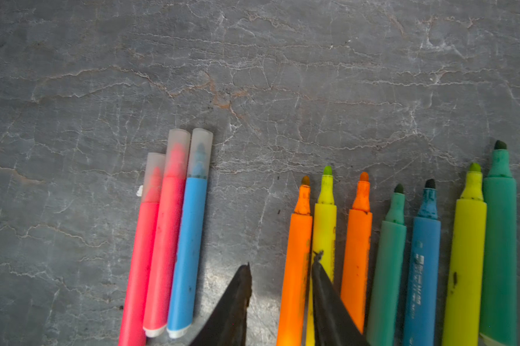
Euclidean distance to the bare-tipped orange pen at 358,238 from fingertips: 6.4 cm
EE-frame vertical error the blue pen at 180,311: down 5.3 cm
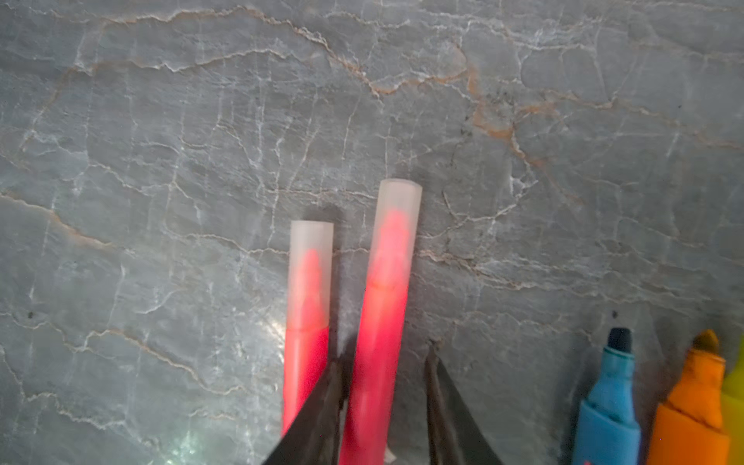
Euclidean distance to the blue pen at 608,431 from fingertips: 7.3 cm
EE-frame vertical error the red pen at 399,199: up 5.4 cm
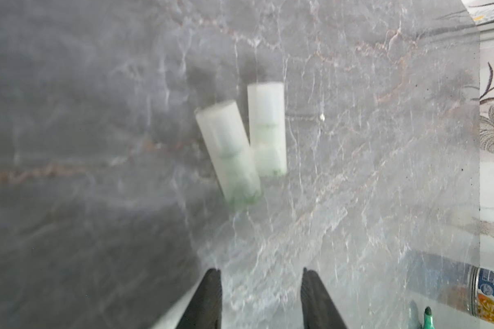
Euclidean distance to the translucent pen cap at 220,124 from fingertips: 5.3 cm
